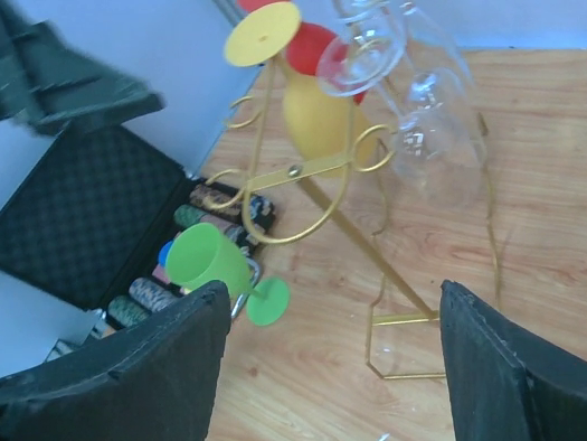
Let me know the depth of pixel (316, 169). (Unit: cm) Answer in a sentence.

From the look of it, pixel (316, 169) is 30.9 cm from the camera.

Say the depth of pixel (270, 205). (Unit: cm) Answer in a sentence.

Seen from the camera, pixel (270, 205) lies at a depth of 77.5 cm.

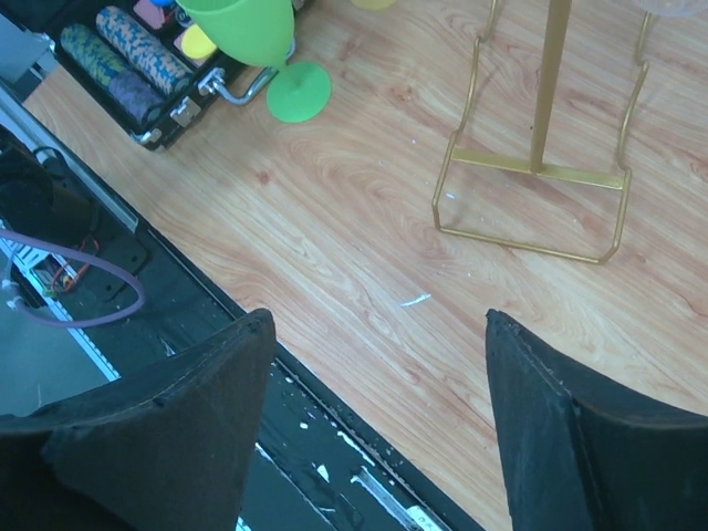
Let me know the depth of pixel (396, 260). (Unit: cm) Answer in a sentence.

From the look of it, pixel (396, 260) is 44.8 cm from the camera.

Say the depth of pixel (136, 454). (Unit: cm) Answer in a sentence.

Seen from the camera, pixel (136, 454) lies at a depth of 7.7 cm.

